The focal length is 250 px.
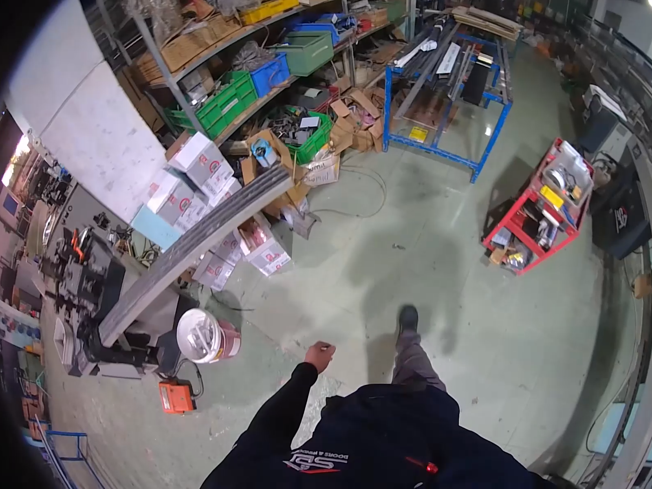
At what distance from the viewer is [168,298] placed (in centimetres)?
125.2

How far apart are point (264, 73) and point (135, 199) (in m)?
1.060

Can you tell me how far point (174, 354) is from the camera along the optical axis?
1465mm

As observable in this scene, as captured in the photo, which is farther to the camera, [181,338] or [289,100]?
[289,100]

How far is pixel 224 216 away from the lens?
81.5cm

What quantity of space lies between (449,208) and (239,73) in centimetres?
168.2

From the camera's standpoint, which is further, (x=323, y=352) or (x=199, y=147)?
(x=199, y=147)

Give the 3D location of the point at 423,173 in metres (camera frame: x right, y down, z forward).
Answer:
(0.749, -0.560, 1.793)

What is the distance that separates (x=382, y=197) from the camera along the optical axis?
1.780 metres

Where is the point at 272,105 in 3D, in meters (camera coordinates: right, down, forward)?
(-0.527, -1.264, 2.015)

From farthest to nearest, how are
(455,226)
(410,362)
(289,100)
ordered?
1. (289,100)
2. (455,226)
3. (410,362)

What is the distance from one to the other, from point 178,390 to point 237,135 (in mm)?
1854

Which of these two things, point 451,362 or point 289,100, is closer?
point 451,362

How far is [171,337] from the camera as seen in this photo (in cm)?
143.3

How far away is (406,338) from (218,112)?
5.144 ft

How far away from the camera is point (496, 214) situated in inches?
58.81

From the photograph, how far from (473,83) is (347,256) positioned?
1371mm

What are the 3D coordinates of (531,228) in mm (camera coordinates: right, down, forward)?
(1170, -95, 1080)

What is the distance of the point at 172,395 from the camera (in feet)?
4.175

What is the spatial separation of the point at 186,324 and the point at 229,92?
4.485 ft

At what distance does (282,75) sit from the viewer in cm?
141.8

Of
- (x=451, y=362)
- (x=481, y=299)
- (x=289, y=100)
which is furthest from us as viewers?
(x=289, y=100)

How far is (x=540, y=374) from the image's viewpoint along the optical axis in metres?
1.067
